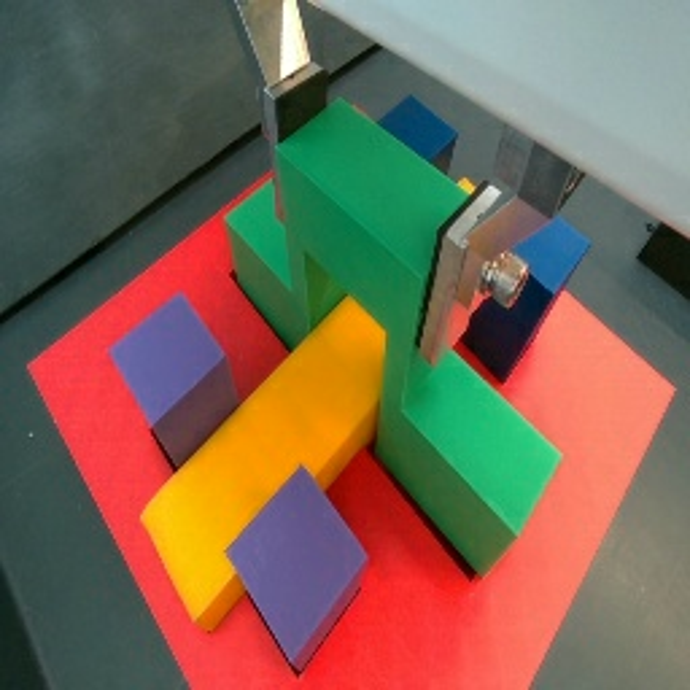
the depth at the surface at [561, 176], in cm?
8.4 centimetres

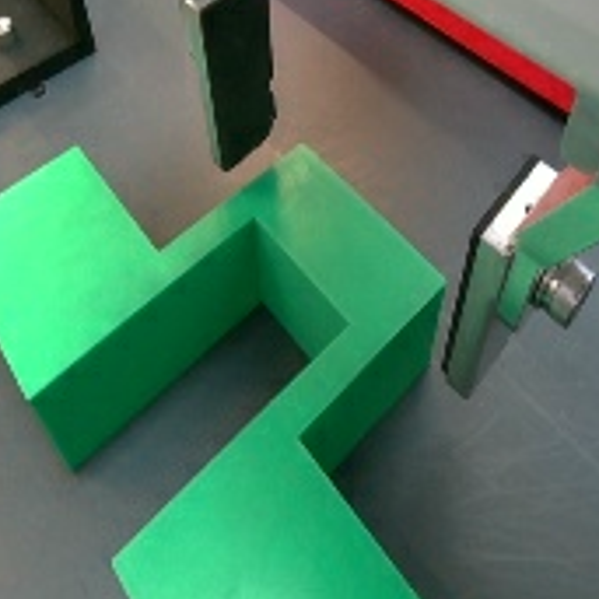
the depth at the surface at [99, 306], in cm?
14.9 centimetres

